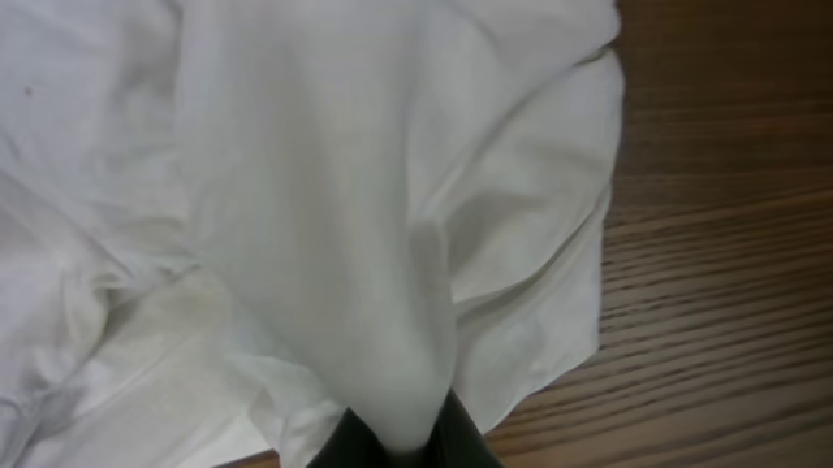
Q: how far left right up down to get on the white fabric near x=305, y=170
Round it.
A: 0.04 m left and 0.03 m up
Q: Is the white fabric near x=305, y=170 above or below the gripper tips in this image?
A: above
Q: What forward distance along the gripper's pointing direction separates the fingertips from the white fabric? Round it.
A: 0.07 m
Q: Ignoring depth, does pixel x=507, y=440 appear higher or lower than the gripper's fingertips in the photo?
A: lower
